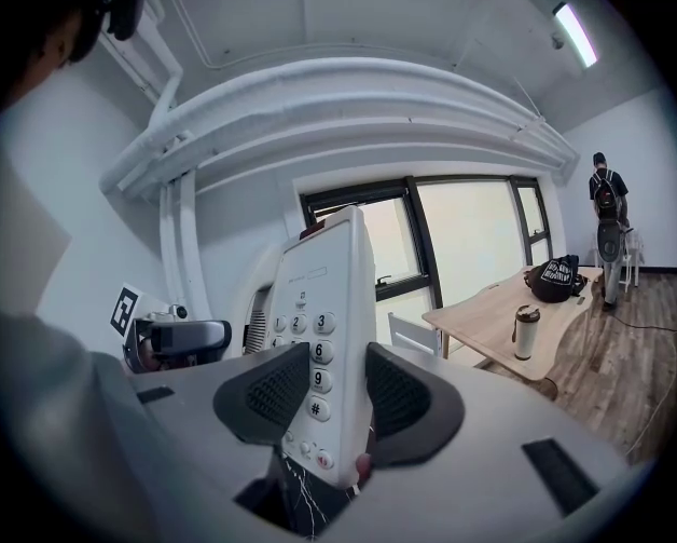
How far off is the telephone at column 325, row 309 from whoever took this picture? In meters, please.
0.107 meters.
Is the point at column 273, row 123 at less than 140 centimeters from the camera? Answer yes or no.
Yes.
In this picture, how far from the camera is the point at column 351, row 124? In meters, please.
0.810 meters.
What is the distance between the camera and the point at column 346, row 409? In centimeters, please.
8.2 centimeters.
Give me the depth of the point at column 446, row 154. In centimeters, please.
98.2 centimeters.
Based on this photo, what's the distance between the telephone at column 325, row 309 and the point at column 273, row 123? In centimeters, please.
96.8 centimeters.
